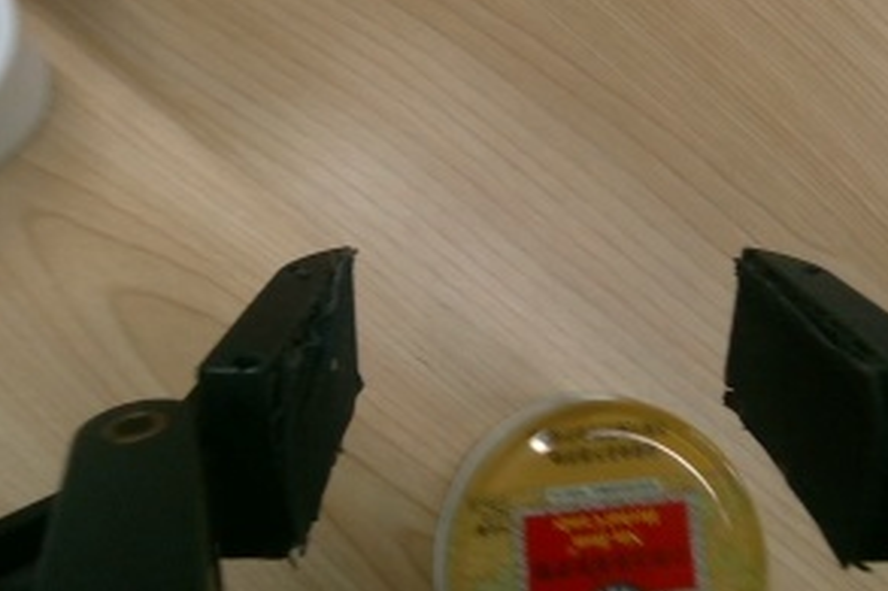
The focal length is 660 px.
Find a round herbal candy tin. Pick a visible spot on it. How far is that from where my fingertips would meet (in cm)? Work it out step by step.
Where the fingertips would meet: pixel (539, 289), depth ≈ 11.2 cm
Round herbal candy tin: pixel (598, 522), depth ≈ 13.3 cm
Forward = object depth − fingertip depth = 13.3 − 11.2 = 2.1 cm
Right of the fingertips ≈ 1.4 cm
Down from the fingertips ≈ 4.9 cm
Straight-line distance = √(forward² + right² + down²) = √(2.1² + 1.4² + 4.9²) = 5.5 cm
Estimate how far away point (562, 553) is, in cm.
13.1
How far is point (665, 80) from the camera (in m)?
0.191
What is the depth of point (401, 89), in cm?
17.8
